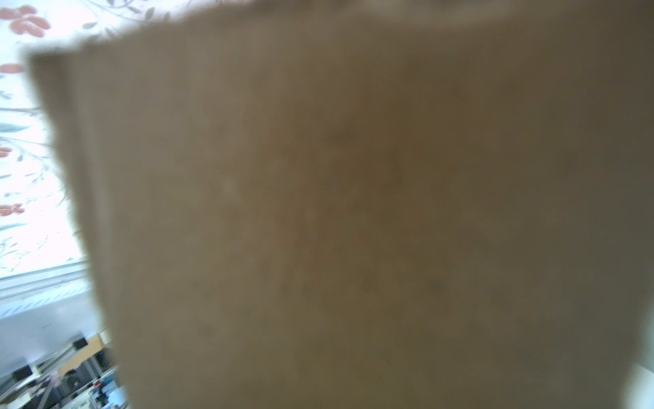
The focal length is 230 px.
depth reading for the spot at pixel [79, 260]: 32.9cm
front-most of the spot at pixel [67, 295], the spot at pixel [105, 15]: the spot at pixel [105, 15]
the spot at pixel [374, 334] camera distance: 7.0cm
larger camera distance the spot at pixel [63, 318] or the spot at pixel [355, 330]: the spot at pixel [63, 318]
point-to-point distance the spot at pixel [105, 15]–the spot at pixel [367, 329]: 20.9cm
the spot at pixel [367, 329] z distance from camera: 7.0cm
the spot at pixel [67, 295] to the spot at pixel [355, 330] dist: 57.1cm
